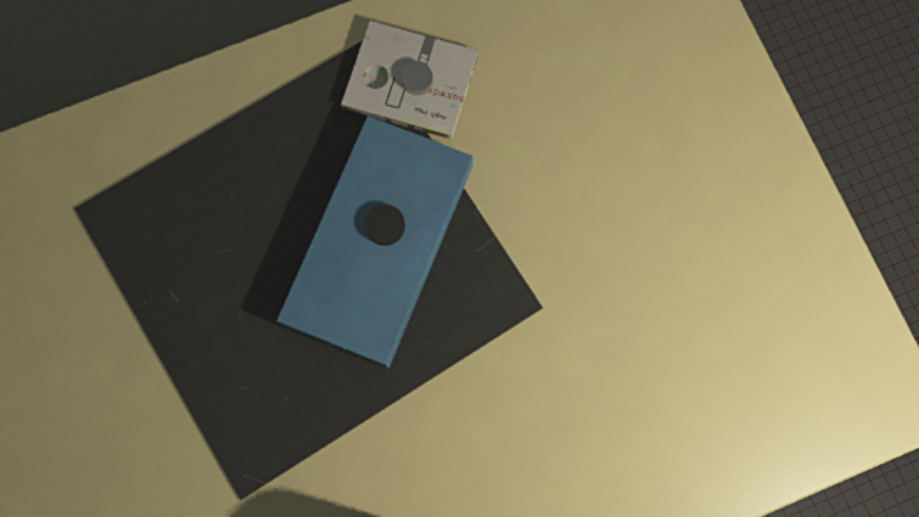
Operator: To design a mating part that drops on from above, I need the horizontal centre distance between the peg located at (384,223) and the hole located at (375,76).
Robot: 13 cm
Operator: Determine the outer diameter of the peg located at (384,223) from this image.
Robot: 3 cm
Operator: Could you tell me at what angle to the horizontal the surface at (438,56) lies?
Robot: 0°
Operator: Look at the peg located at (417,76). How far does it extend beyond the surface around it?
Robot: 1 cm
